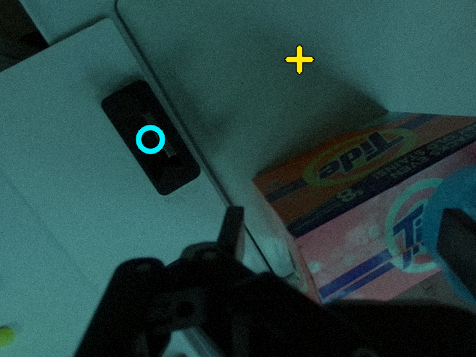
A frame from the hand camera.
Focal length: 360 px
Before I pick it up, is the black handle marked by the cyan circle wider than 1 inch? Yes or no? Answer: Yes.
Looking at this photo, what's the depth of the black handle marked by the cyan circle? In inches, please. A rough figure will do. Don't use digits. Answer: Eighteen inches.
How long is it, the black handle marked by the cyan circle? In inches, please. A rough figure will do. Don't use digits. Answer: Five inches.
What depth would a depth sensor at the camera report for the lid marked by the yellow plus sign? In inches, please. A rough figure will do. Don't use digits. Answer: Nineteen inches.
